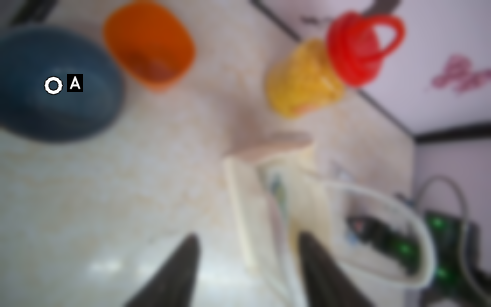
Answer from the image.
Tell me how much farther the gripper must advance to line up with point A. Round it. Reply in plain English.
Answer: Depth-wise, along the approach, point A lies in front of the fingers by 8 inches.
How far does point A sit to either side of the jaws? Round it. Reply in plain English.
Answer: The side offset from the fingertips to point A works out to 11 inches left.
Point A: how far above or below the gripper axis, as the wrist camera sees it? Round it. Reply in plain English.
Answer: On the wrist cam picture, point A is away from where the fingers aim, vertically, by 2 inches up.
